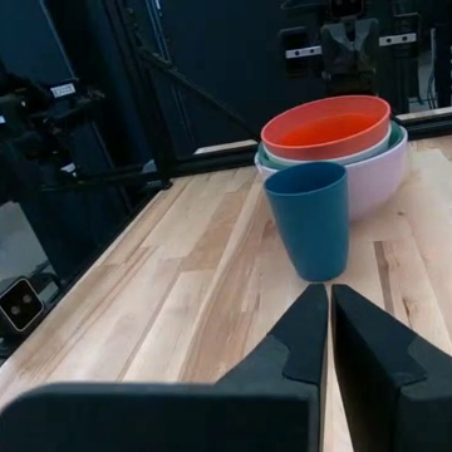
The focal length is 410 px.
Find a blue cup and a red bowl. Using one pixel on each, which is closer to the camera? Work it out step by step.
Blue cup: at (318, 217), depth ≈ 35.9 cm
Red bowl: at (334, 126), depth ≈ 52.9 cm
Compare the depths: 35.9 < 52.9
Answer: blue cup
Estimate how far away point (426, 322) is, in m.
0.328
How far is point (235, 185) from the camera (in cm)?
69.9
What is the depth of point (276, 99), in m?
1.516
